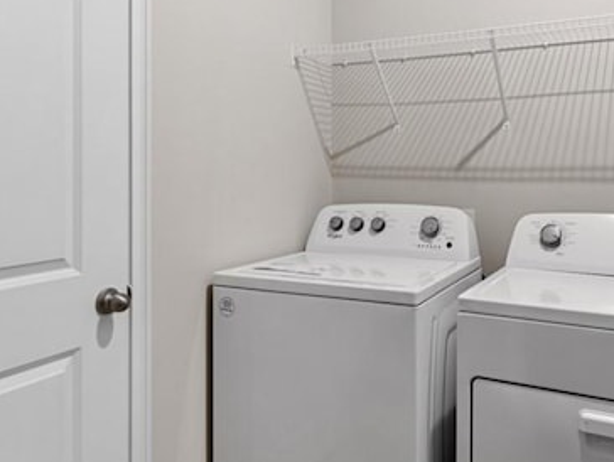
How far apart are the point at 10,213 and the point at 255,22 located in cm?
102

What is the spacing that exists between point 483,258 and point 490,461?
0.86 meters

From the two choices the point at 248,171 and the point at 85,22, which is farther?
the point at 248,171

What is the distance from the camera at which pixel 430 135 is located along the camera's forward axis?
84.3 inches

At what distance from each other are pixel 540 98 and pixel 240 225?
3.70 feet

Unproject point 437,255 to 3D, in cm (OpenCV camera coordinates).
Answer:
(44, 8, 189)

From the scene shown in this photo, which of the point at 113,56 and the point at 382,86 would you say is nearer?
the point at 113,56

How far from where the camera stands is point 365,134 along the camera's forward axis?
229 centimetres

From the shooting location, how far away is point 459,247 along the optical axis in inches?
73.6

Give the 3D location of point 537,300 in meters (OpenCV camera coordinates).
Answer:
(0.55, 0.17, 1.33)

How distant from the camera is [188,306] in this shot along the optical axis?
66.7 inches

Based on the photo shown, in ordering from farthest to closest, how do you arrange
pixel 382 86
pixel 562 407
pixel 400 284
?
pixel 382 86 → pixel 400 284 → pixel 562 407

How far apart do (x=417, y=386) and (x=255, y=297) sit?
1.70 ft

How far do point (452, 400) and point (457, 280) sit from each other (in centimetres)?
34

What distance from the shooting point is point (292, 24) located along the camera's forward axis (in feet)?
6.84

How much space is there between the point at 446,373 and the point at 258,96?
1.06 m

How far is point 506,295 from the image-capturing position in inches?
54.7

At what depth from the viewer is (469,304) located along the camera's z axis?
1367 mm

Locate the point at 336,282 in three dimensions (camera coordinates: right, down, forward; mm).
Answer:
(85, 135, 1569)

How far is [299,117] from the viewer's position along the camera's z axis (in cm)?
216

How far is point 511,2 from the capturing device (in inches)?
75.3

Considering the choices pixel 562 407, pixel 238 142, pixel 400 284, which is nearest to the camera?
pixel 562 407

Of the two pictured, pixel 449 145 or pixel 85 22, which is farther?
pixel 449 145
